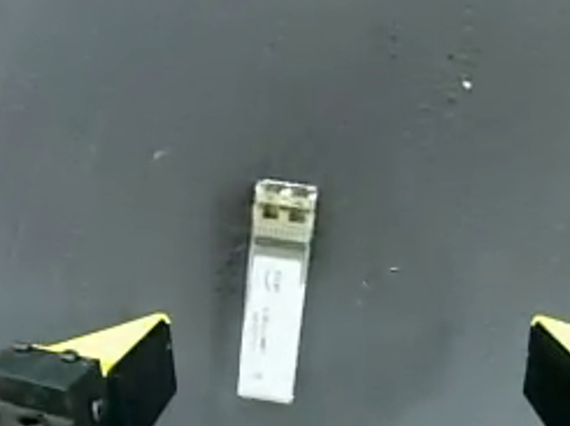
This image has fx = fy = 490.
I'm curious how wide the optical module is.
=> 1.5 centimetres
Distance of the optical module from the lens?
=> 11.4 centimetres
